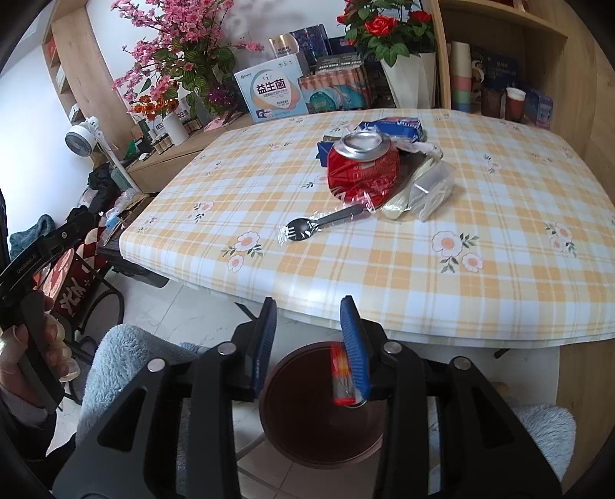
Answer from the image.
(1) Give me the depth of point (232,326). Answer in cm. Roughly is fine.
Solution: 82 cm
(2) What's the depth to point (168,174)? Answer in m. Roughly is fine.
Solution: 1.17 m
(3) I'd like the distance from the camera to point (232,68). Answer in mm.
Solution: 916 mm
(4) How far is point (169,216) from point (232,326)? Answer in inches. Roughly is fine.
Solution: 20 in
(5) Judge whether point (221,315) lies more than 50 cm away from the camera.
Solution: yep
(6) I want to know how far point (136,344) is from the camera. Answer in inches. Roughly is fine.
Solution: 11 in
